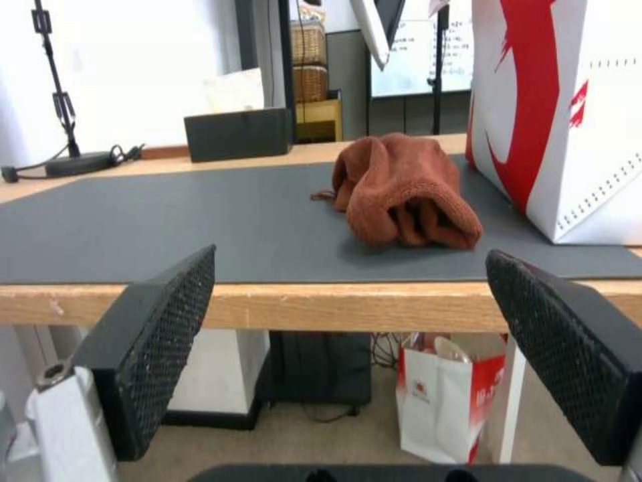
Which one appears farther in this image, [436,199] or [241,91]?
[241,91]

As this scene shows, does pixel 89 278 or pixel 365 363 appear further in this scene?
pixel 365 363

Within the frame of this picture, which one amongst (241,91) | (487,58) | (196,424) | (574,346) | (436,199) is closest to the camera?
(574,346)

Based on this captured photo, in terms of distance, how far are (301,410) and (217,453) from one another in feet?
0.980

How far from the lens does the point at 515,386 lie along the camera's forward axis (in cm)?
88.1

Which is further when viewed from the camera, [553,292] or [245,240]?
[245,240]

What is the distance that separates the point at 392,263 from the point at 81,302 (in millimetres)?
238

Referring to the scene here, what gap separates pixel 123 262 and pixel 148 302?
23.7cm

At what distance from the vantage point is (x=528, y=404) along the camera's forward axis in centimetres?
111.8

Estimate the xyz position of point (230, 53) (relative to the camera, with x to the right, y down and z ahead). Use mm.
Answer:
(-304, -468, 1061)

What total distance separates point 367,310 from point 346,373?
1.015 m

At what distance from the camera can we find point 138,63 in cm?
84.4

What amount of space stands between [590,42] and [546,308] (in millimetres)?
186

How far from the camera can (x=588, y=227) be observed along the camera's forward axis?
222 millimetres

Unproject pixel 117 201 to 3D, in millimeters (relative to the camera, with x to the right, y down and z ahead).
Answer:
(-304, -46, 476)

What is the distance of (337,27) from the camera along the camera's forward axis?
2.417 meters

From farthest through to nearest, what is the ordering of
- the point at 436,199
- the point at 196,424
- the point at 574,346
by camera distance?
1. the point at 196,424
2. the point at 436,199
3. the point at 574,346

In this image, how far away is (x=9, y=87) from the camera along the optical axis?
0.905m

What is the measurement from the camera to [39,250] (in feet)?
1.068

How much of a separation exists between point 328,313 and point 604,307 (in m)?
0.155

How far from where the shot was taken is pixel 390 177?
0.768 feet

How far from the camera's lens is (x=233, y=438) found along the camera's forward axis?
43.59 inches

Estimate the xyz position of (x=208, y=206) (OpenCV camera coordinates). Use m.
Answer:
(-0.143, -0.034, 0.404)
